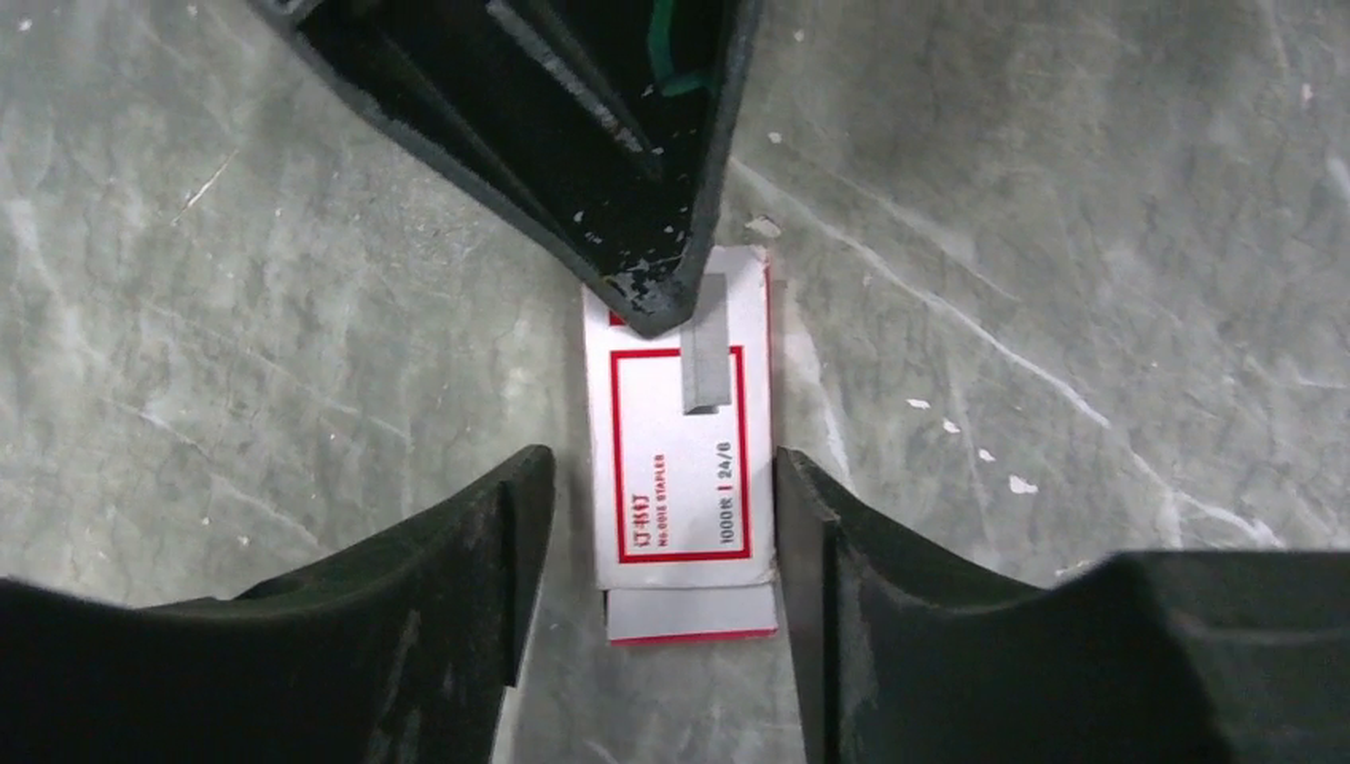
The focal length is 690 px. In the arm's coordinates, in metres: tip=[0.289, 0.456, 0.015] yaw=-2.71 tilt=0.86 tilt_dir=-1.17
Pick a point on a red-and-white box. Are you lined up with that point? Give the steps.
Red-and-white box: at (682, 465)
Spot straight below the gripper: (660, 465)
Gap right in the picture ≈ 0.005 m
Gap up in the picture ≈ 0.001 m
Picture right, in the arm's axes = (cos(yaw), sin(yaw)) = (cos(-2.71), sin(-2.71)) = (-0.908, -0.418)
Picture up, in the arm's axes = (-sin(yaw), cos(yaw)) = (0.418, -0.908)
Move = gap right × picture right + gap up × picture up = 0.005 × (-0.908, -0.418) + 0.001 × (0.418, -0.908) = (-0.004, -0.003) m
Goal = tip + move = (0.289, 0.456) + (-0.004, -0.003) = (0.285, 0.453) m
Distance to move = √((-0.004)² + (-0.003)²) = 0.005 m
Lined up (within 0.02 m)? 0.005 < 0.02, so yes
